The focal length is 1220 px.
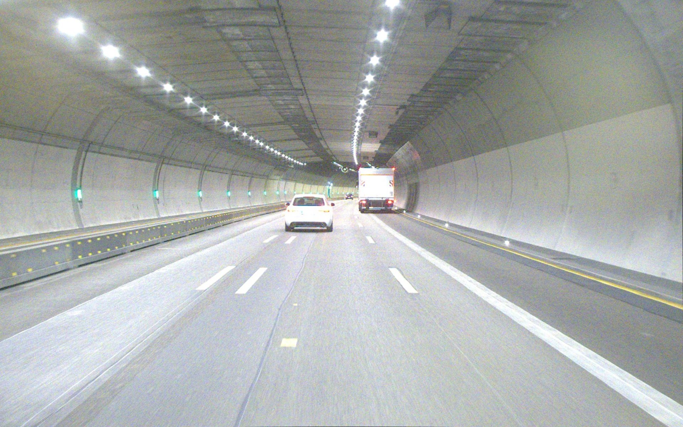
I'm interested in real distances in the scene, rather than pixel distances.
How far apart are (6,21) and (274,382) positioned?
17113 mm

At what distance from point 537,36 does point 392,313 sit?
1338cm

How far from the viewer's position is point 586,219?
2885cm

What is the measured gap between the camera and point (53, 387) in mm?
9404

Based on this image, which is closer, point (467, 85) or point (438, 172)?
point (467, 85)

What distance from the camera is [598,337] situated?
1294 centimetres

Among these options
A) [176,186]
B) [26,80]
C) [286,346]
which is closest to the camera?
[286,346]

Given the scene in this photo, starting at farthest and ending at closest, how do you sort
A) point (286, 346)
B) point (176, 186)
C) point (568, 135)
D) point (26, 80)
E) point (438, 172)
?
point (438, 172) > point (176, 186) > point (26, 80) > point (568, 135) > point (286, 346)

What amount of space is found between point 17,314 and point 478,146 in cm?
3744

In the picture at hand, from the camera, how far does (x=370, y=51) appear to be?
1260 inches

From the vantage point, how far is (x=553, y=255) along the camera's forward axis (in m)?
28.2

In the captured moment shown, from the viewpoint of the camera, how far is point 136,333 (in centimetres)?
1304

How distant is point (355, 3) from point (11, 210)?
644 inches

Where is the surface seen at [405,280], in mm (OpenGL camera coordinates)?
(1119, -1205, -20644)

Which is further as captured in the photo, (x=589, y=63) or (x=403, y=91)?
(x=403, y=91)

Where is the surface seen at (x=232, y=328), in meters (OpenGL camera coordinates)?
(-1.17, -1.31, -13.40)

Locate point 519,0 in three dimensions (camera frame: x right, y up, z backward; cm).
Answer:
(333, 383, -2253)

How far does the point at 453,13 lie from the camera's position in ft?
77.6

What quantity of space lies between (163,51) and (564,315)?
61.4ft

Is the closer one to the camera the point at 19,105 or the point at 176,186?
the point at 19,105

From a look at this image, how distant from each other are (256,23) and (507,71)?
30.8 feet

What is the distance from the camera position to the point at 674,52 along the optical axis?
19.8 metres

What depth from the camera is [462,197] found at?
2374 inches
